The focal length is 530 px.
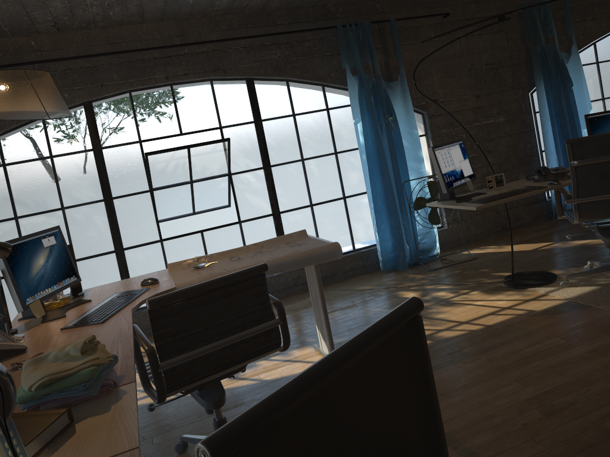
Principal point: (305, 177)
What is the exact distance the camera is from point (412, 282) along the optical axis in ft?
14.3

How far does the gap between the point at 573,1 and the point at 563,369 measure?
4.65 metres

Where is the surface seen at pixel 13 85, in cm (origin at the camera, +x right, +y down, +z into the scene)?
(-124, -39, 223)

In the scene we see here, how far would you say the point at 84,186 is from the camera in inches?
729

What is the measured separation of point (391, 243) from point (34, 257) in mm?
3161

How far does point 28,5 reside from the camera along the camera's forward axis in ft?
11.2

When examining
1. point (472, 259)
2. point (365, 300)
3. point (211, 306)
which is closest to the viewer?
point (211, 306)

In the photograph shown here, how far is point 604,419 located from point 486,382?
0.55 m

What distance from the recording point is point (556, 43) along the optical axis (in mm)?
5499

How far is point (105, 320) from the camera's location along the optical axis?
84.6 inches

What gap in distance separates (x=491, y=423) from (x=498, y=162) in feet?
12.0

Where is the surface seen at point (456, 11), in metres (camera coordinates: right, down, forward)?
(1.52, -1.67, 5.27)

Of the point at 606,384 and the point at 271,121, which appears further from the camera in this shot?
the point at 271,121

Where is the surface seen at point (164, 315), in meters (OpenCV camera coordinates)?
(-0.51, 0.50, 1.92)

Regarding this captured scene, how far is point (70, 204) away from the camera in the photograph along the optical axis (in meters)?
18.4

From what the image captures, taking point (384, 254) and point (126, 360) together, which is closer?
point (126, 360)

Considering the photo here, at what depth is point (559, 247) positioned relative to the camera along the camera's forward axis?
179 inches

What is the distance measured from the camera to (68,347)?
58.7 inches

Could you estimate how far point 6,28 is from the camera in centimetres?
376

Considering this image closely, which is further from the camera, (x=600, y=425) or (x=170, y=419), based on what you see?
(x=170, y=419)

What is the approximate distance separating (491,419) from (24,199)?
19565mm

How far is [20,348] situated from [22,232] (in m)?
18.2

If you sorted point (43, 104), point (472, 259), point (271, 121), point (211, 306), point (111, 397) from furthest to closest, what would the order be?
point (271, 121) → point (472, 259) → point (43, 104) → point (211, 306) → point (111, 397)
